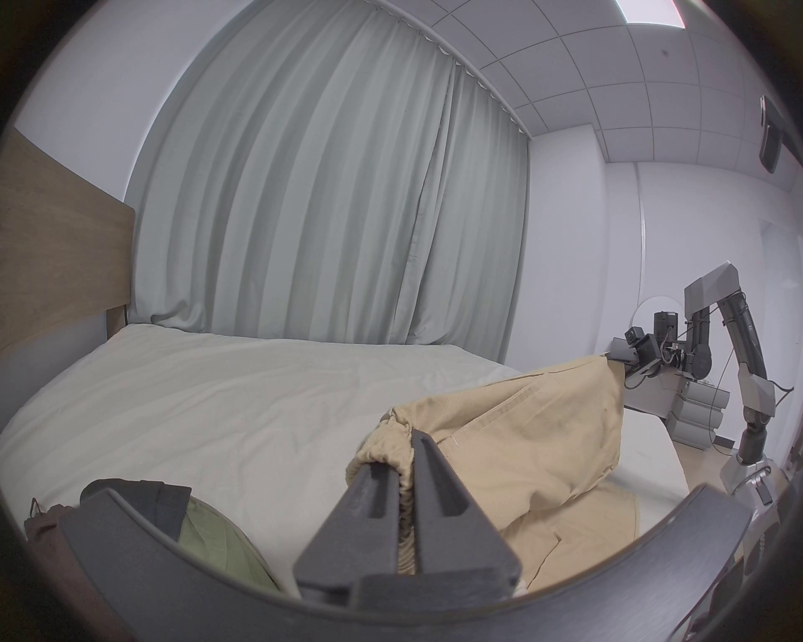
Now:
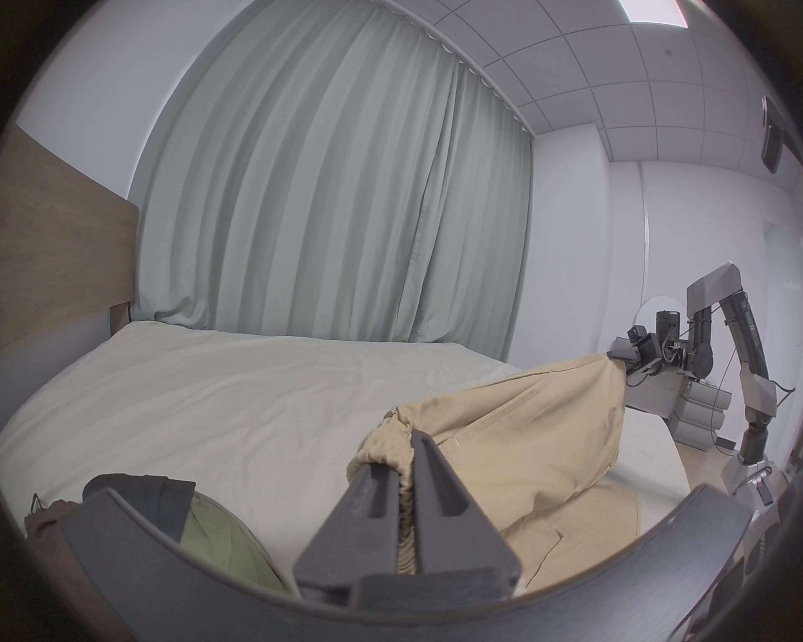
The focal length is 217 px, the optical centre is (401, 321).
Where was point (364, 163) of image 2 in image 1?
[360, 165]
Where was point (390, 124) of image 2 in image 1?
[387, 126]
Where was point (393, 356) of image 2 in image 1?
[390, 358]
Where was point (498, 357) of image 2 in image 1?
[495, 358]
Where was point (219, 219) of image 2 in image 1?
[215, 222]
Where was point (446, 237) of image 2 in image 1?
[442, 239]
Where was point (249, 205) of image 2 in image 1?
[245, 207]
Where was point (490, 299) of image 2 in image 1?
[487, 301]
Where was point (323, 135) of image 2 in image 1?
[320, 137]
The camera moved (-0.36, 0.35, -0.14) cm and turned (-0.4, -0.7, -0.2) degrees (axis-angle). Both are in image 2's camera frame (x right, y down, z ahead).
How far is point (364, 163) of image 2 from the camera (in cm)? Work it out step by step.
In image 1: (360, 165)
Lens distortion: too large to triangulate
Estimated depth ≈ 101.1 cm
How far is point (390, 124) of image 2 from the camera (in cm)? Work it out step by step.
In image 1: (387, 126)
Lens distortion: too large to triangulate
Estimated depth ≈ 100.2 cm
